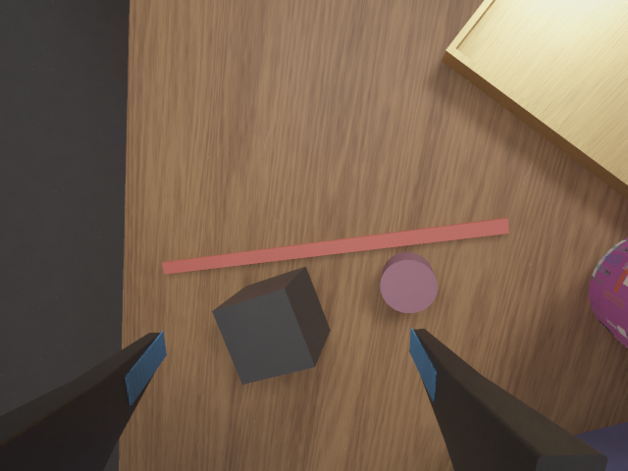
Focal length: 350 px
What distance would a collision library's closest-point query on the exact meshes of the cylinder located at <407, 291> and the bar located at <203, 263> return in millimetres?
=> 5 mm
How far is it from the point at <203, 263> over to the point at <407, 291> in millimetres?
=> 153 mm
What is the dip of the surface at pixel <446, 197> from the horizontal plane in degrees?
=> 0 deg
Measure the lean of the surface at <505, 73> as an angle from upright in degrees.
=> 90 deg
